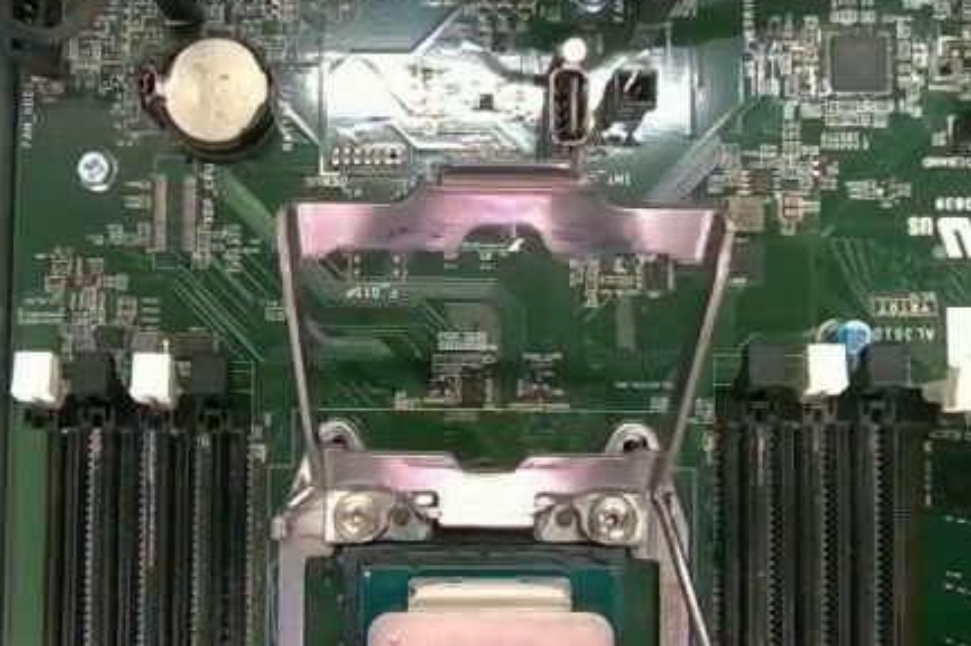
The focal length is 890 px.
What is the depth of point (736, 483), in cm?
16.5
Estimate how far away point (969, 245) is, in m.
0.168
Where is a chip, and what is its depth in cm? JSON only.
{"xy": [855, 52], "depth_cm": 17.0}
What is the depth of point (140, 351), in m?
0.167
